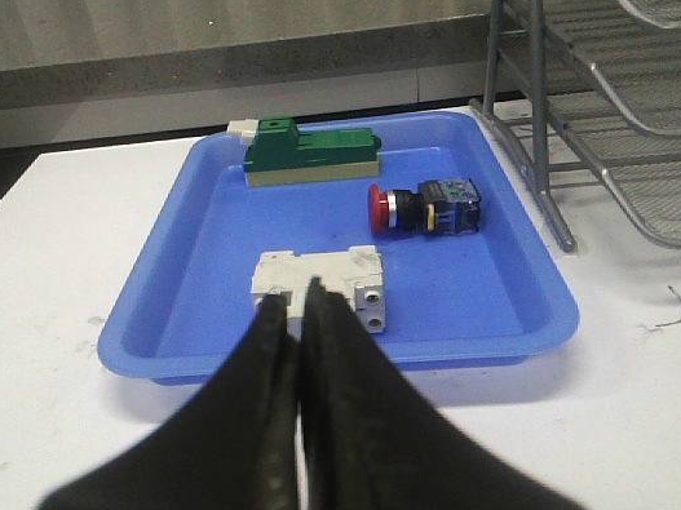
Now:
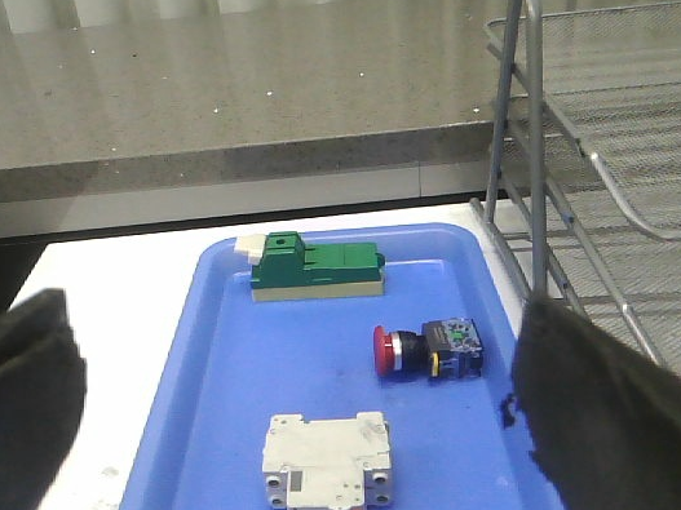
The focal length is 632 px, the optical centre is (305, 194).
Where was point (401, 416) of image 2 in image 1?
[397, 265]
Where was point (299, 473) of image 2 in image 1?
[288, 292]
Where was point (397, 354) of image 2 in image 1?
[392, 210]
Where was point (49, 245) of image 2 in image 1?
[41, 155]
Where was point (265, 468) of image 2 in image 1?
[254, 290]
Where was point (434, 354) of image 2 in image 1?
[430, 205]
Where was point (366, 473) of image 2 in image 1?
[358, 290]
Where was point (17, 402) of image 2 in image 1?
on the gripper
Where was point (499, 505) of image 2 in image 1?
[497, 327]
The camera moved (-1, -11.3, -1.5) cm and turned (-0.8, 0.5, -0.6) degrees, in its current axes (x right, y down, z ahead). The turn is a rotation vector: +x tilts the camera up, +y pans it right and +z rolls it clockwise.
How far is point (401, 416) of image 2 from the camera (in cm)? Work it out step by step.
In image 1: (397, 265)
Lens distortion: small
Corrected for the turn = (397, 265) rotated by (0.8, -0.5, 0.6) degrees = (391, 257)
Parallax in y = 257 - 416 = -159 px
Pixels from centre = 257 - 194 = 63 px
Depth = (focal length * move down - pixels from centre * move ahead) / parallax = (632 * (-11.3) - 63 * (-1.5)) / (-159) = (-7141.6 - (-94.5)) / (-159) = -7047.1 / (-159) = 44.3 cm
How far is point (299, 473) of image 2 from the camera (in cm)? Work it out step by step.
In image 1: (288, 292)
Lens distortion: small
Corrected for the turn = (288, 292) rotated by (0.8, -0.5, 0.6) degrees = (282, 283)
Parallax in y = 283 - 473 = -190 px
Pixels from centre = 283 - 194 = 89 px
Depth = (focal length * move down - pixels from centre * move ahead) / parallax = (632 * (-11.3) - 89 * (-1.5)) / (-190) = (-7141.6 - (-133.5)) / (-190) = -7008.1 / (-190) = 36.9 cm
